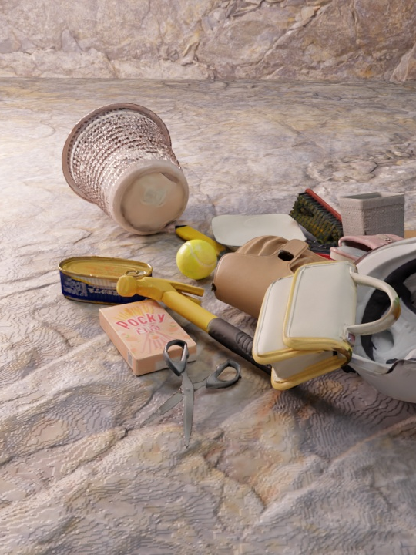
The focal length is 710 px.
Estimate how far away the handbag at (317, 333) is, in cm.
83.7
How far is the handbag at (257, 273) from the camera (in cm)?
103.4
